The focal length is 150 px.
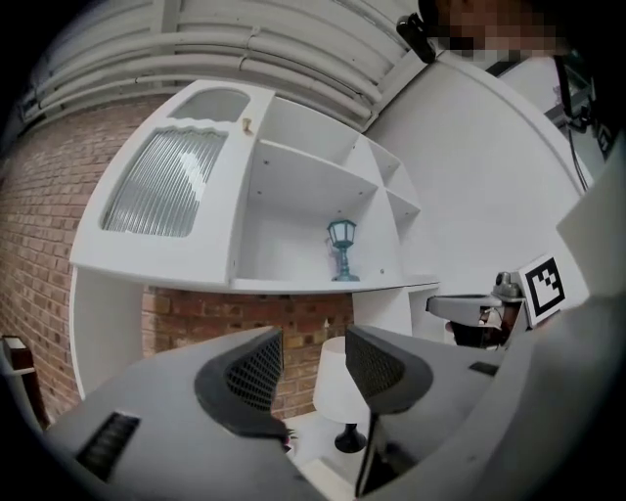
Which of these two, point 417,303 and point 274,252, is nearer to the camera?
point 274,252

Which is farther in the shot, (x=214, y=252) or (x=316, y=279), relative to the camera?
(x=316, y=279)

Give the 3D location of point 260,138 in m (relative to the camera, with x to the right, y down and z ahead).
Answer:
(-0.128, -0.266, 0.292)

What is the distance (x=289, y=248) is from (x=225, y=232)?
32.3 centimetres

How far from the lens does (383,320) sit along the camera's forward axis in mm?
398

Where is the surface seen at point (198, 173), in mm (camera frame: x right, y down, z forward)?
(-199, -131, 198)

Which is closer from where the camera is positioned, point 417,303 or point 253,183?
point 253,183

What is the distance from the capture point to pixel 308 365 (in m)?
0.474

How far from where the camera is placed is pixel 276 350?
0.097 meters

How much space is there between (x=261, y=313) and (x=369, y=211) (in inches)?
20.07

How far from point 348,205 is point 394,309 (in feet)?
1.307

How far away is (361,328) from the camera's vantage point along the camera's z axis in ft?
0.328

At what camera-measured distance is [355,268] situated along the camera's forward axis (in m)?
0.524

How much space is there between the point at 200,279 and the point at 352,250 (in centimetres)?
48.9

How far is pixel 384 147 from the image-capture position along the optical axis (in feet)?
3.287

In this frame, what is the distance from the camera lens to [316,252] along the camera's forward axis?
553 mm

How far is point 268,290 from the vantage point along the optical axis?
0.696 feet

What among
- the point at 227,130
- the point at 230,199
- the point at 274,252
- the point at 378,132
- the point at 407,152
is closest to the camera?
the point at 230,199

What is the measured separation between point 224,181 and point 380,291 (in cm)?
48.1

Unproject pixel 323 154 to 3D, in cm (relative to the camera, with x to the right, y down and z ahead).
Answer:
(4.3, -46.2, 63.8)

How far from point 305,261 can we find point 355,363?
434 millimetres

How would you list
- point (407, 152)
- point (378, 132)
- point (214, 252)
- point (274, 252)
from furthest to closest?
point (378, 132), point (407, 152), point (274, 252), point (214, 252)

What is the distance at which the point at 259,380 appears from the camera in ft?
0.246
